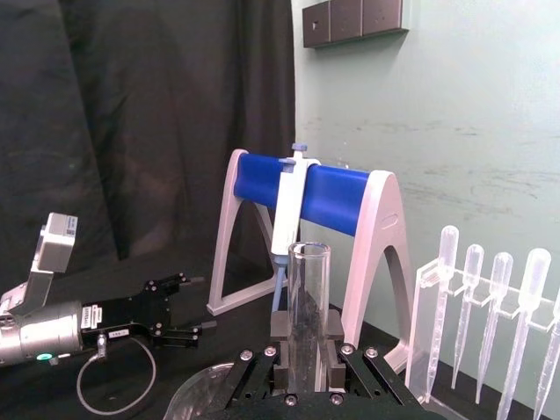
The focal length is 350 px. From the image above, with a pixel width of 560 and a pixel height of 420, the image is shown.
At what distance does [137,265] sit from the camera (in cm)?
78.7

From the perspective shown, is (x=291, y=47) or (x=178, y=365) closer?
(x=178, y=365)

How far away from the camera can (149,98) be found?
0.766m

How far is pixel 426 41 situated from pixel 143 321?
68.7cm

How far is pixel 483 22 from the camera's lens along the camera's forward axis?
59.0 cm

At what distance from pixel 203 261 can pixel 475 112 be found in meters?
0.637

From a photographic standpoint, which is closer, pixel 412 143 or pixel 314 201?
pixel 314 201

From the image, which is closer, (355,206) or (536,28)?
(355,206)

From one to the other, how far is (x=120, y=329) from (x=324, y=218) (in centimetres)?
27.0

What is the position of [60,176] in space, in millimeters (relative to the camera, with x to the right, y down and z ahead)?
(-443, -68, 690)

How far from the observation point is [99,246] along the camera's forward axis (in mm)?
782

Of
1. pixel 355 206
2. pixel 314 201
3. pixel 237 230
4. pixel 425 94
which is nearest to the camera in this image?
pixel 355 206

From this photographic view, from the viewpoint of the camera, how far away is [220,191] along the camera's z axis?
36.15 inches

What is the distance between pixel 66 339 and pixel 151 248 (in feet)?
1.673

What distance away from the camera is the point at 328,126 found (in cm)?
89.2

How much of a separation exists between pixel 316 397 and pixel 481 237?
69.6cm

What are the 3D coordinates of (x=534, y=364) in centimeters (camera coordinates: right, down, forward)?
(49.1, 29.7, 66.1)

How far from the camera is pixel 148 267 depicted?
2.564ft

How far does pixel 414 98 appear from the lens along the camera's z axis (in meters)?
0.710

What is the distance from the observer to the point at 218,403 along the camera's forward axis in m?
0.110

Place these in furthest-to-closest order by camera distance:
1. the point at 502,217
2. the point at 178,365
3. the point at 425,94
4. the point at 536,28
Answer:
1. the point at 425,94
2. the point at 502,217
3. the point at 536,28
4. the point at 178,365

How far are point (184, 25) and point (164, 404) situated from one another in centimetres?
73.4

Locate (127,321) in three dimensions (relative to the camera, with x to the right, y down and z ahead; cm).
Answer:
(-17.8, 13.0, 40.0)
